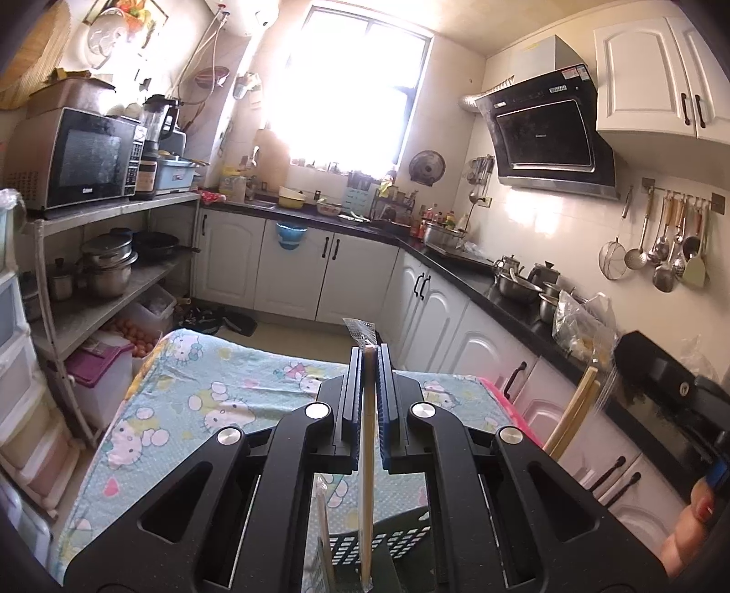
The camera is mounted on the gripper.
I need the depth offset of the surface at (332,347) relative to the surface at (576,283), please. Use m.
It's 0.69 metres farther away.
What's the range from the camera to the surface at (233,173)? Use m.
Maybe 1.75 metres.
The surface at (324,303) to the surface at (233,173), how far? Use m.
Close to 1.16 metres.
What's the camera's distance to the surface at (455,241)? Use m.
1.62 metres.
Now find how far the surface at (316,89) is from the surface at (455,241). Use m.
Around 1.64 metres.
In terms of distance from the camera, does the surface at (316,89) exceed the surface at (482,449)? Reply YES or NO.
YES
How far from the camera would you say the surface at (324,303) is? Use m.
The depth is 1.77 metres.
